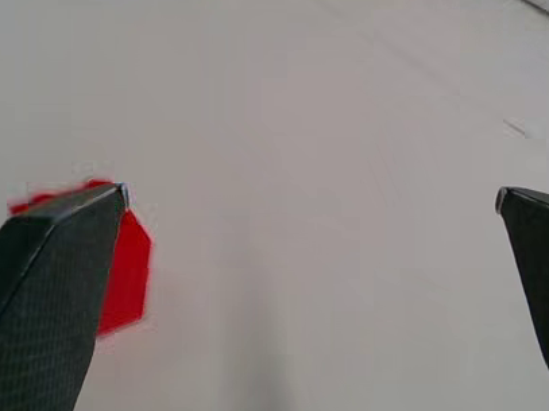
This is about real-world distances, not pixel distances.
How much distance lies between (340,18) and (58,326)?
38.7 cm

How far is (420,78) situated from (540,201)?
300mm

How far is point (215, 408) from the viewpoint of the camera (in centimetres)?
16.4

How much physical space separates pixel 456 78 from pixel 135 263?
0.31m

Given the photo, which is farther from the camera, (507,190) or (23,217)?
(507,190)

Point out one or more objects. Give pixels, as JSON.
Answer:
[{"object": "red cube", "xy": [123, 266]}]

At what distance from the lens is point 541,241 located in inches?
3.38

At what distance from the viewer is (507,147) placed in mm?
322

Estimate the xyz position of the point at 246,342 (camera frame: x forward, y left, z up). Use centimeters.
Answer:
(18.3, 0.9, -4.6)

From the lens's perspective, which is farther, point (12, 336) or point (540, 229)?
point (540, 229)

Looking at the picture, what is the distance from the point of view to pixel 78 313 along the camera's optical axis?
79 millimetres

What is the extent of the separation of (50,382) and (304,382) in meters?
0.12

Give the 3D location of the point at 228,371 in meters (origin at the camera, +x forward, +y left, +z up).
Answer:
(0.174, 0.014, -0.052)

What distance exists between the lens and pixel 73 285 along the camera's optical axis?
7.7 cm

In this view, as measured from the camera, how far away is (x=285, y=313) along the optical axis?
194mm

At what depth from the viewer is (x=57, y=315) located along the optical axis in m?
0.07

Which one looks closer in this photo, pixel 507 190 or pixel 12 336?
pixel 12 336

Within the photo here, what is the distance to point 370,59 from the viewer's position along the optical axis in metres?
0.37
